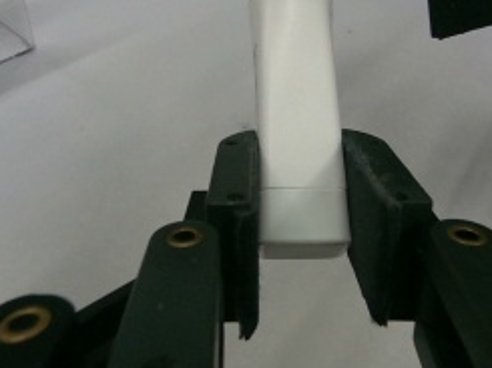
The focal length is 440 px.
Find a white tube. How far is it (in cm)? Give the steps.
Position in the image: (296, 85)
Opposite edges: (256, 94), (336, 90)
Span in the image = sqrt((336 - 256)**2 + (94 - 90)**2) = 80 px
Actual span ~ 1.8 cm
Distance from the camera = focal length * actual span / span in the image = 440 * 1.8 / 80 = 9.9 cm
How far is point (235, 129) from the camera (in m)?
0.240
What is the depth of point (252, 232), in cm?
6.8
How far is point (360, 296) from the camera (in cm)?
18.3
